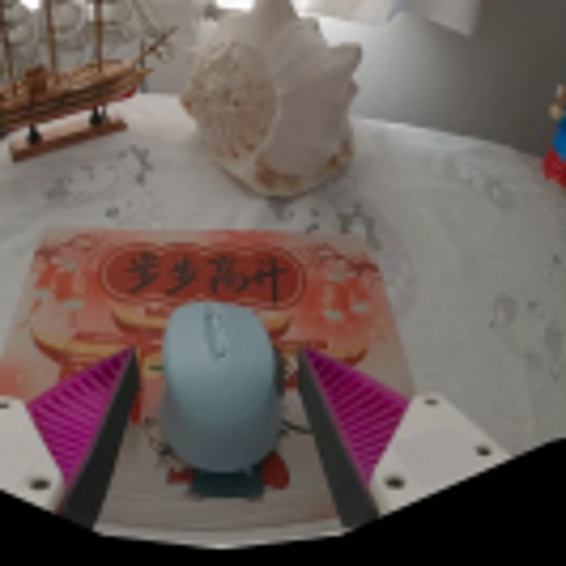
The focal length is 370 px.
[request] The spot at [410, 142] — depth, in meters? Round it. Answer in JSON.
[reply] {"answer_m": 0.43}
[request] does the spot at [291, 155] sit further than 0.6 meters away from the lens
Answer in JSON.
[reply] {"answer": false}
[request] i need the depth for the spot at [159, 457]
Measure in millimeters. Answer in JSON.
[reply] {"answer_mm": 178}
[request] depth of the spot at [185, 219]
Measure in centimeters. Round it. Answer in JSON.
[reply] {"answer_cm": 28}
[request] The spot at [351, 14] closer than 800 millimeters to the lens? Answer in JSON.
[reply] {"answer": true}
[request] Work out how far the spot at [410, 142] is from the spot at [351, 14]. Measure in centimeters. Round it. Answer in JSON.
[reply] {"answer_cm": 20}
